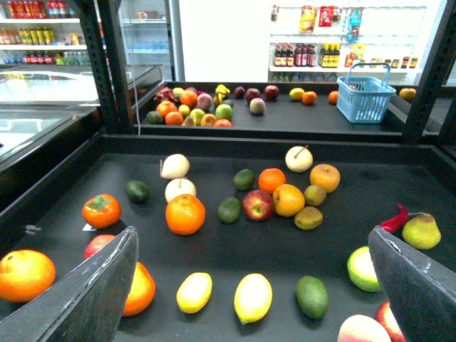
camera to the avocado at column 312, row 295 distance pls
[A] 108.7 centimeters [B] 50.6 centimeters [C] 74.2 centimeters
B
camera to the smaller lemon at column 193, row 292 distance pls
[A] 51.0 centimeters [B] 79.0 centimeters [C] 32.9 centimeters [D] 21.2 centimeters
A
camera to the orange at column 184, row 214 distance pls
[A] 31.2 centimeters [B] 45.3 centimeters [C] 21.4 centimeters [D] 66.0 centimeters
D
